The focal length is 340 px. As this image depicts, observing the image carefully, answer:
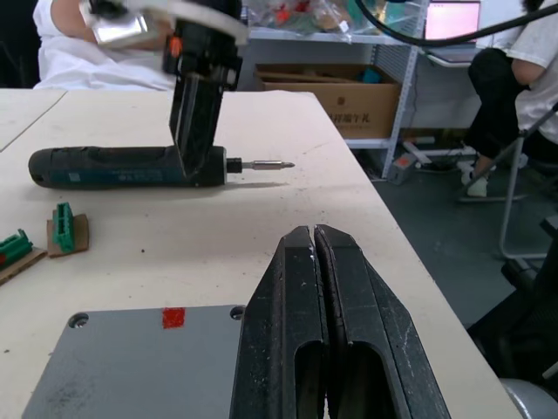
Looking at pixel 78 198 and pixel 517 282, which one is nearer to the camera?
pixel 78 198

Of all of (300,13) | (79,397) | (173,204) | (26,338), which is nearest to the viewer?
(79,397)

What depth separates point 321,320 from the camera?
2.44 inches

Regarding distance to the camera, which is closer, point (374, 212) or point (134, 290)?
point (134, 290)

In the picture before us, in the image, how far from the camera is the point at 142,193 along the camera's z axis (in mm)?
324

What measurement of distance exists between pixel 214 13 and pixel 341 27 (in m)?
1.302

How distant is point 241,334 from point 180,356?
87 millimetres

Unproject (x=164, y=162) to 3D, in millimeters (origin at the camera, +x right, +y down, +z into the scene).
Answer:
(-104, -40, 310)

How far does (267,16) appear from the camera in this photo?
1.403m

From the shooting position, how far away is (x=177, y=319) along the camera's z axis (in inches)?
5.88

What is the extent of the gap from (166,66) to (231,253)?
14.2 centimetres

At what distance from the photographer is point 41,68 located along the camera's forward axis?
879 millimetres

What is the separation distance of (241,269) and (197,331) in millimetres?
107

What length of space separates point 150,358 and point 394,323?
10.8 centimetres

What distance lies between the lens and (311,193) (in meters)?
0.340

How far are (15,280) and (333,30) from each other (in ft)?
4.651

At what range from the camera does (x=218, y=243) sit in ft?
0.893

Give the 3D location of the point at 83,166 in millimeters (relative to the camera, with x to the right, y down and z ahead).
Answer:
(-176, -37, 306)

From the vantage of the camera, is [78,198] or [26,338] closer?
[26,338]

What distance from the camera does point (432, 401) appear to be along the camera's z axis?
53 millimetres

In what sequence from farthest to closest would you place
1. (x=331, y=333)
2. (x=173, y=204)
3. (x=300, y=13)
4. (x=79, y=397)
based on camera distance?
(x=300, y=13), (x=173, y=204), (x=79, y=397), (x=331, y=333)

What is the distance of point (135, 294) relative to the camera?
227 mm

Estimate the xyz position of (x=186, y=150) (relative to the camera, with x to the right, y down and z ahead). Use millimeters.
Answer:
(-73, -45, 270)
